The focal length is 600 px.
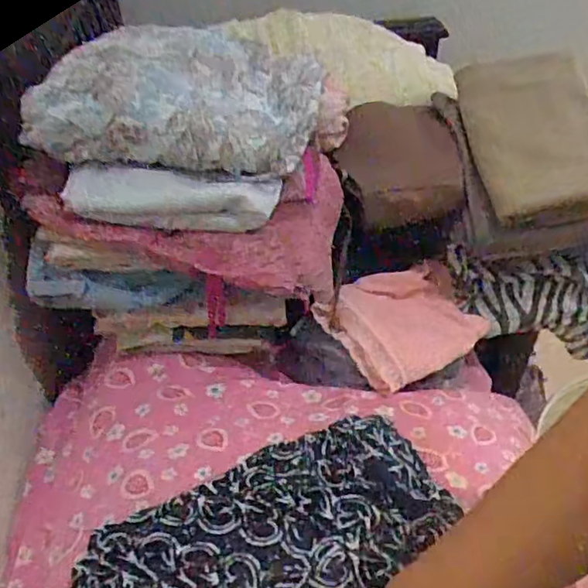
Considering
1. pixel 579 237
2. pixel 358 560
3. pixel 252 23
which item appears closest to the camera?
pixel 358 560

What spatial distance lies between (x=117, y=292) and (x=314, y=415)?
8.60 inches

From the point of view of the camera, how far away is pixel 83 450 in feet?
1.86

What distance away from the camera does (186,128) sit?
524 millimetres

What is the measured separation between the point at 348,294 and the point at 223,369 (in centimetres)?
15.1

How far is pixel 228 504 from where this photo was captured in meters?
0.45

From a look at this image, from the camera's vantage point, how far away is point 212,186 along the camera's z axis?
1.775ft

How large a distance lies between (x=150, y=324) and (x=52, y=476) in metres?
0.17

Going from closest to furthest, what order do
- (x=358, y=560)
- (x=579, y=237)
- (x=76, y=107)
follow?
1. (x=358, y=560)
2. (x=76, y=107)
3. (x=579, y=237)

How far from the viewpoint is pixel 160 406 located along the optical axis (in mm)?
565

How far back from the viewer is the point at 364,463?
468 mm

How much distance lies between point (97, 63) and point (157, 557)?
421 mm

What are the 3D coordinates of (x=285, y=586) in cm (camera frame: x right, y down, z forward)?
(-0.6, 19.9, 41.0)

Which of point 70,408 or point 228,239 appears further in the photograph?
point 70,408

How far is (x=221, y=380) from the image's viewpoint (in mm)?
593

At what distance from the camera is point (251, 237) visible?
1.767ft

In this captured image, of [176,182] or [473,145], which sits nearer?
[176,182]

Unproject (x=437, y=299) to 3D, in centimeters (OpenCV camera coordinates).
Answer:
(15.6, 0.5, 65.5)

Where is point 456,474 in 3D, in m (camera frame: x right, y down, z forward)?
(0.133, 0.148, 0.493)

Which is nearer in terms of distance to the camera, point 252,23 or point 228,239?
point 228,239

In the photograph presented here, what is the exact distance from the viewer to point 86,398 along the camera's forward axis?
628 mm

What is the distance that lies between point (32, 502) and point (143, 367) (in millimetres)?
162

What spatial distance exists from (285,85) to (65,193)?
24.5 cm
